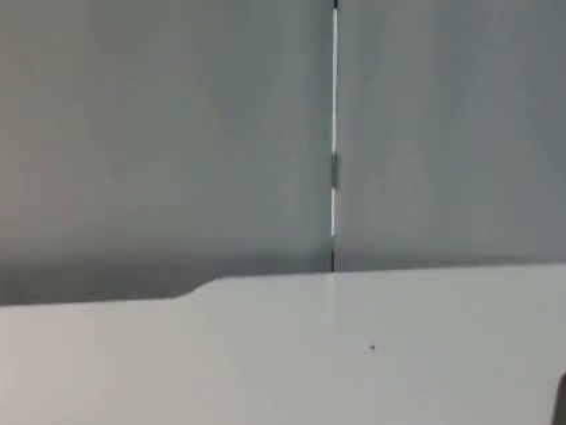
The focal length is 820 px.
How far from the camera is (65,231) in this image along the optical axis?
35.55 inches

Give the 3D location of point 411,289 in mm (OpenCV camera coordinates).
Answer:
(138, 83, 879)

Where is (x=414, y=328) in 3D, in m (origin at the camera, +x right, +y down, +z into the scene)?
(0.133, 0.118, 0.831)

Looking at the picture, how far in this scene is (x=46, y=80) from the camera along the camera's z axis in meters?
0.788

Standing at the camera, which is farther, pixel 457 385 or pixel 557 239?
pixel 557 239

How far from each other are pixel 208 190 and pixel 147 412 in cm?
23.8

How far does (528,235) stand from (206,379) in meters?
0.378

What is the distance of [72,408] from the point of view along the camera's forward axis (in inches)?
29.76

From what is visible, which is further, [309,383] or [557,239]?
[557,239]

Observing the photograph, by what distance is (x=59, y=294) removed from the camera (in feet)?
3.147

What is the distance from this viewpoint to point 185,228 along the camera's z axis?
0.898 m

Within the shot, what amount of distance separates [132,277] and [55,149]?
18.2 centimetres

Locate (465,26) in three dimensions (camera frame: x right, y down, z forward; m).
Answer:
(0.165, -0.168, 0.741)

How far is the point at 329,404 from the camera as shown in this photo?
0.753 metres

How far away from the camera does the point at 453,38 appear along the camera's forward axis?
0.748 metres

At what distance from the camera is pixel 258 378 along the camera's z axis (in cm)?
77.9

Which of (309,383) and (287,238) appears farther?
(287,238)

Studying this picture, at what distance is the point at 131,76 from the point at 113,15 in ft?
0.202

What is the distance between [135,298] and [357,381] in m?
0.308

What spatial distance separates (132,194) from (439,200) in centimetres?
32.4

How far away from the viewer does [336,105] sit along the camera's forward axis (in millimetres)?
795
